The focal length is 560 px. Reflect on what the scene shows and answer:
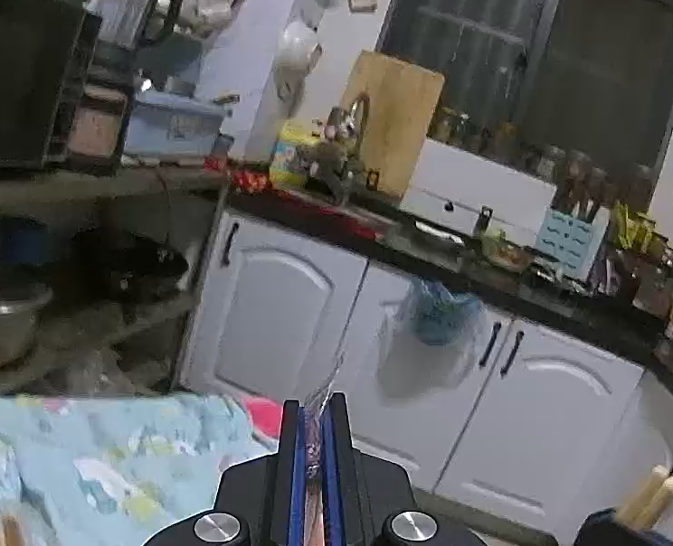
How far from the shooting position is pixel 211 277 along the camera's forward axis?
1.569 meters

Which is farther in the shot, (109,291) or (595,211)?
(595,211)

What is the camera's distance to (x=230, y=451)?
639 mm

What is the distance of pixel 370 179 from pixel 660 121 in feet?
3.749

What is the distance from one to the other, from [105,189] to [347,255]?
2.280ft

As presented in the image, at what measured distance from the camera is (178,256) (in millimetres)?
1513

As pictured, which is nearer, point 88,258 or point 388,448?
point 88,258

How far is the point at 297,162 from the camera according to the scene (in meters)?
1.939

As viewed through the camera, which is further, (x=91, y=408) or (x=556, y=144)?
(x=556, y=144)

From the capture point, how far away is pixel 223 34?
1.707m

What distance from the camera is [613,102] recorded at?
1.848 m

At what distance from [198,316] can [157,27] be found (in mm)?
870

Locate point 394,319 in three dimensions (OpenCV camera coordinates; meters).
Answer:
(0.155, 0.122, 1.473)

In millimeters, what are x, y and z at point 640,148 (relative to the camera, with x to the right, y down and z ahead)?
(1140, -467, 1830)

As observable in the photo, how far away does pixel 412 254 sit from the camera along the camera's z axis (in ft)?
4.736

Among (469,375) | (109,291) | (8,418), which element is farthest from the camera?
(469,375)

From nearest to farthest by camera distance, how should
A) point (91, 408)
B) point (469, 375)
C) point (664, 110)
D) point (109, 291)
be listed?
point (91, 408) < point (109, 291) < point (469, 375) < point (664, 110)

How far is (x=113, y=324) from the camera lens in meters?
1.203

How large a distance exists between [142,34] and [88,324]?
2.070 ft

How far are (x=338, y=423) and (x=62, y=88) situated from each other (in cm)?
82.6

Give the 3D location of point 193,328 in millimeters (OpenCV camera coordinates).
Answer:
(-419, 162, 1595)

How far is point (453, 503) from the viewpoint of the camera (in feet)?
5.046

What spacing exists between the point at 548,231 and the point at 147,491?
5.505 ft
